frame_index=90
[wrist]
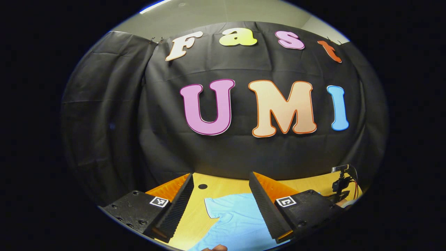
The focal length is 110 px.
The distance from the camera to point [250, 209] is 31.9 cm.
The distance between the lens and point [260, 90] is 44.7 cm.
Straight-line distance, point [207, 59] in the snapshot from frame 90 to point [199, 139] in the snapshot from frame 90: 50.5 cm.
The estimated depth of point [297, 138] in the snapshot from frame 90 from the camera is 43.7 cm.
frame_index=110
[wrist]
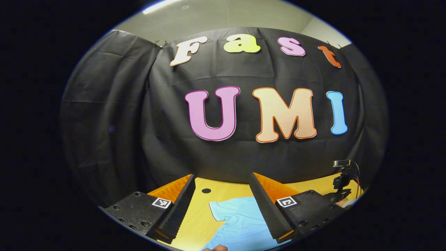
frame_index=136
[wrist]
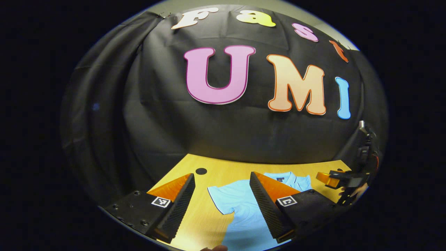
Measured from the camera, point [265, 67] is 36.2 cm away.
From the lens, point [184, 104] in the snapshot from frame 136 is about 45.9 cm away.
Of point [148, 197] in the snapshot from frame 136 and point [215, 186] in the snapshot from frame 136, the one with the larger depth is point [215, 186] in the snapshot from frame 136.
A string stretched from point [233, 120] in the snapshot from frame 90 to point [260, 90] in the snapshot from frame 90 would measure 19.5 cm.
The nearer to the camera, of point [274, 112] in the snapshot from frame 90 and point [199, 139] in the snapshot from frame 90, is point [274, 112] in the snapshot from frame 90.
